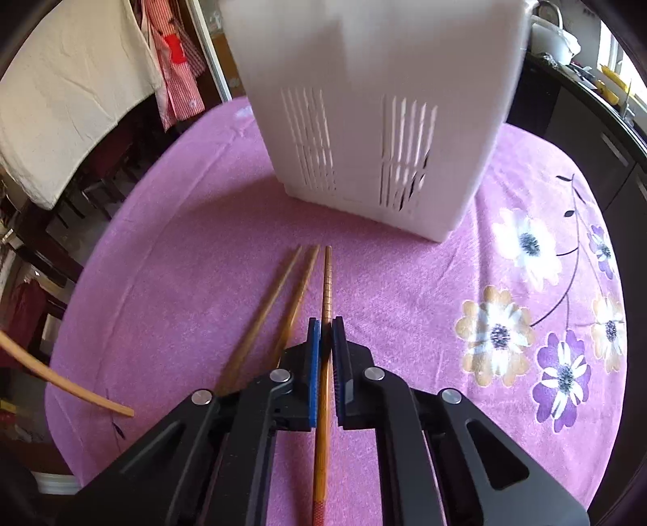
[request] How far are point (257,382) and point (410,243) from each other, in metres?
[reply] Best guess: 0.131 m.
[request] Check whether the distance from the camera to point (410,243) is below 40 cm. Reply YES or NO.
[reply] YES
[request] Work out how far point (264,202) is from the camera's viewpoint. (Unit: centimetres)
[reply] 19.8 cm or so.
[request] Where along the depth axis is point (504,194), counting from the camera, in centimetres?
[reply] 17.2 cm.
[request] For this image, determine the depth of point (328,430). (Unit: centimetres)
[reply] Close to 11.2 cm.
